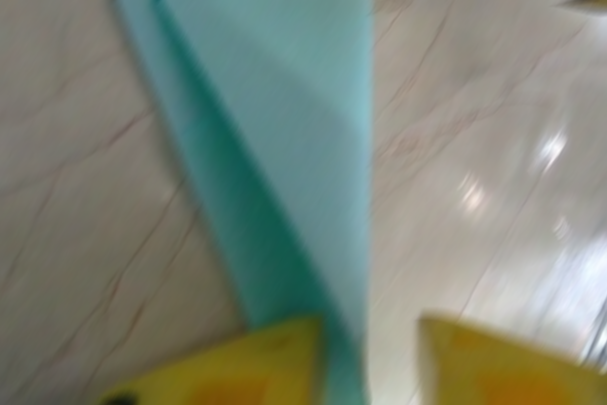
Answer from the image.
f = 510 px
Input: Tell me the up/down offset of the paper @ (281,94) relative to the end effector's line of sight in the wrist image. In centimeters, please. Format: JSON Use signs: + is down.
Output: {"down_cm": -4.4}
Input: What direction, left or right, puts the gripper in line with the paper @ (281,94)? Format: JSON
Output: {"answer": "left"}
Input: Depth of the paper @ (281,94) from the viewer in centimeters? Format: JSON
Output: {"answer_cm": 8.1}
